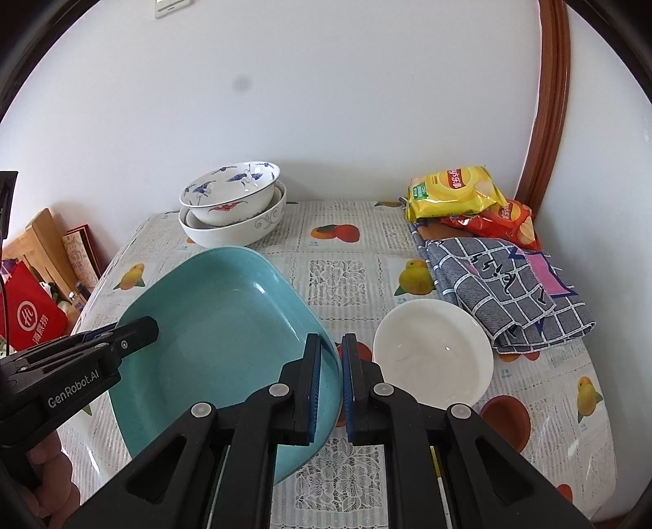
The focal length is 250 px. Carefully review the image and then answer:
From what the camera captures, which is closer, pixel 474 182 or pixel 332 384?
pixel 332 384

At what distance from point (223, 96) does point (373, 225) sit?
1.285 feet

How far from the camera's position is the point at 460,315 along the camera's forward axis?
23.7 centimetres

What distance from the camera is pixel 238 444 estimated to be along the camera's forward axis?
1.98 inches

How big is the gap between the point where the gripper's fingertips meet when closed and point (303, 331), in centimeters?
1.8

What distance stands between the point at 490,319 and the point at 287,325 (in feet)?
0.697

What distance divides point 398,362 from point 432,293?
12.3cm

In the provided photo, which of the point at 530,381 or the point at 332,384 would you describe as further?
the point at 530,381

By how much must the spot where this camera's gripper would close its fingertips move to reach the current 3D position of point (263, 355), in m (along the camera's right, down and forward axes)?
(-0.039, 0.008, 0.004)

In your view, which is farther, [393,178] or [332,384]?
[393,178]

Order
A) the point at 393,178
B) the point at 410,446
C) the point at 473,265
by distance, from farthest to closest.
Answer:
1. the point at 393,178
2. the point at 473,265
3. the point at 410,446

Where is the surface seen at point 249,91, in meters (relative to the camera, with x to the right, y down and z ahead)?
(-0.154, -0.351, 0.359)

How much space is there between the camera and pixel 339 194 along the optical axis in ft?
1.691

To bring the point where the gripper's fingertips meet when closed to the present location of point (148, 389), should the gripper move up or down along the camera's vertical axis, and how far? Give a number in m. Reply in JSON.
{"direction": "down", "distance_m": 0.038}

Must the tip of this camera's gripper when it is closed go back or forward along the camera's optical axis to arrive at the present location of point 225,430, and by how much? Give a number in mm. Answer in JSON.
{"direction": "back", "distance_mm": 69}

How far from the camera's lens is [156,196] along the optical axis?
0.483 m

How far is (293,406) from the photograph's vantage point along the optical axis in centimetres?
7.1

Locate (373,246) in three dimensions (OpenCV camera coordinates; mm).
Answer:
(69, -51, 402)

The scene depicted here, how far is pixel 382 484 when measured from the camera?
16.9 cm

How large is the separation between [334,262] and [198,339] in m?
0.255

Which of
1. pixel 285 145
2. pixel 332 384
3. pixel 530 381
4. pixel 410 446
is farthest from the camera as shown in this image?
pixel 285 145

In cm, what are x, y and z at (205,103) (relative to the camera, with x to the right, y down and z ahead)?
(-24.7, -34.6, 36.1)

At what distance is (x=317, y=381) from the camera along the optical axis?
87 millimetres

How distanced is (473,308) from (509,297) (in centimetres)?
9.4

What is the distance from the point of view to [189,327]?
145 mm

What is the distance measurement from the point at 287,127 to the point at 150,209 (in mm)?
406

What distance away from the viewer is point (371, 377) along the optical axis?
8.5 cm
